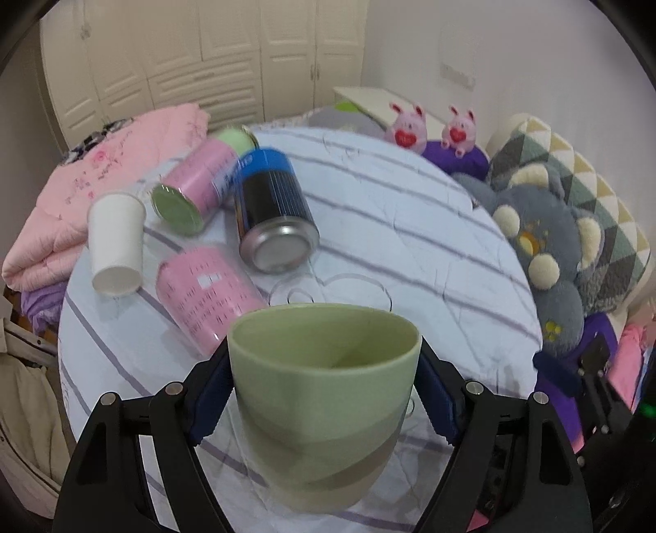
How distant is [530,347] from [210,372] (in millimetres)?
267

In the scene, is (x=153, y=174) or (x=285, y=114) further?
(x=285, y=114)

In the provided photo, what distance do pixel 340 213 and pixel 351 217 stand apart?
0.45 inches

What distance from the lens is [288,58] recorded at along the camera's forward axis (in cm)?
129.2

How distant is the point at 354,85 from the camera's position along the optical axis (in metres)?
1.618

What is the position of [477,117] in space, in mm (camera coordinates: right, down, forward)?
(730, -714, 863)

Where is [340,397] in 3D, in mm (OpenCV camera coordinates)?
(5, 36, 66)

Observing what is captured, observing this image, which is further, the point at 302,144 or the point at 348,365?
the point at 302,144

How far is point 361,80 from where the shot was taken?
1.593 m

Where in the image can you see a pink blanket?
(82,193)

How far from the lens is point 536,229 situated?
489 mm

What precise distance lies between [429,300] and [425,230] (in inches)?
3.43

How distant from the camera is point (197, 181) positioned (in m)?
0.204

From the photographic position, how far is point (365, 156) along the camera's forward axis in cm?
33.1

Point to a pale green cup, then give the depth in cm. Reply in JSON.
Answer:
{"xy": [324, 393], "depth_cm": 6.5}

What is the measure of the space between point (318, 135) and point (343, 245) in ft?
0.764

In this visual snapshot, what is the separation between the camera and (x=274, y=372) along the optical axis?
67 millimetres

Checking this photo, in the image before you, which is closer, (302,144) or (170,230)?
(170,230)

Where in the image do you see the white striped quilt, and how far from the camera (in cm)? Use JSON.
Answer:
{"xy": [410, 230], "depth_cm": 25.2}

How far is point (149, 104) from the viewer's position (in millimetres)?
1129

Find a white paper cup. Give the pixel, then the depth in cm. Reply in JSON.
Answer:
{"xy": [116, 242], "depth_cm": 16.7}
